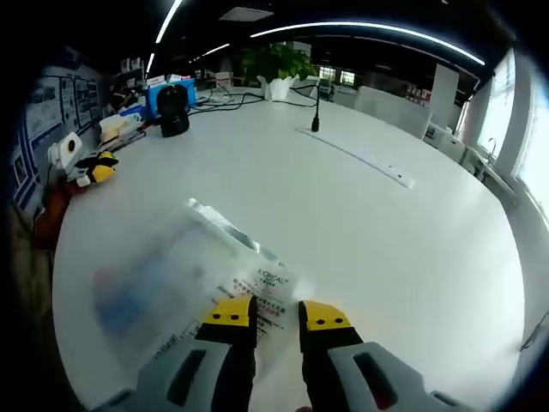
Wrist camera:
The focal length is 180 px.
From the viewpoint of this photo, the wide white table seen at (413,240) is 17.0 cm away.
Pixel (248,130) is at a depth of 38.4 cm.
The segment joining pixel (248,130) and pixel (243,172) has a length of 19.0 cm.
The range from the camera to pixel (243,172) is 24.8 cm.
